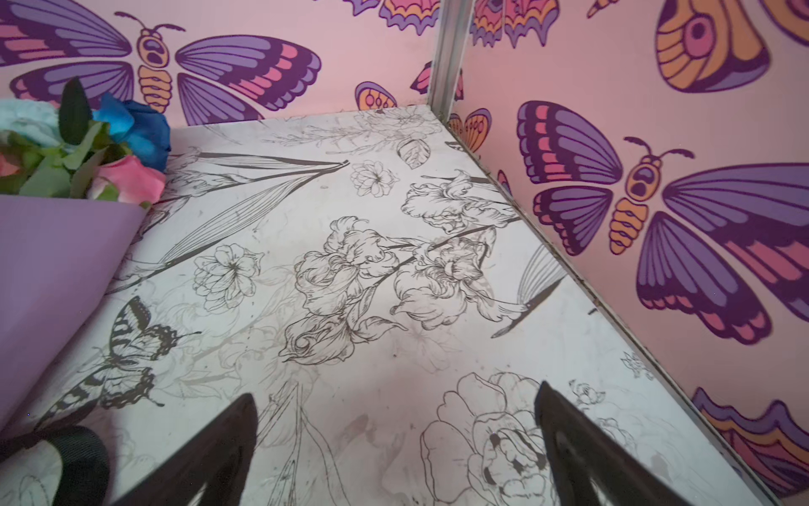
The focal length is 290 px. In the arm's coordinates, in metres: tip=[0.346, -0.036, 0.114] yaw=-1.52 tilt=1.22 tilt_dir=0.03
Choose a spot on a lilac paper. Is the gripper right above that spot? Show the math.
Lilac paper: pixel (65, 239)
Spot straight below the gripper: (383, 463)
Gap right in the picture ≈ -0.222 m
Gap up in the picture ≈ 0.109 m
Picture right, in the arm's axes = (cos(yaw), sin(yaw)) = (cos(-1.52), sin(-1.52)) = (0.051, -0.999)
Picture up, in the arm's axes = (-sin(yaw), cos(yaw)) = (0.999, 0.051)
Move = gap right × picture right + gap up × picture up = -0.222 × (0.051, -0.999) + 0.109 × (0.999, 0.051) = (0.098, 0.227) m
New position = tip + move = (0.346, -0.036) + (0.098, 0.227) = (0.444, 0.191) m
Length of the move = √(0.098² + 0.227²) = 0.247 m
Lined up (within 0.02 m)? 0.247 ≥ 0.02, so no
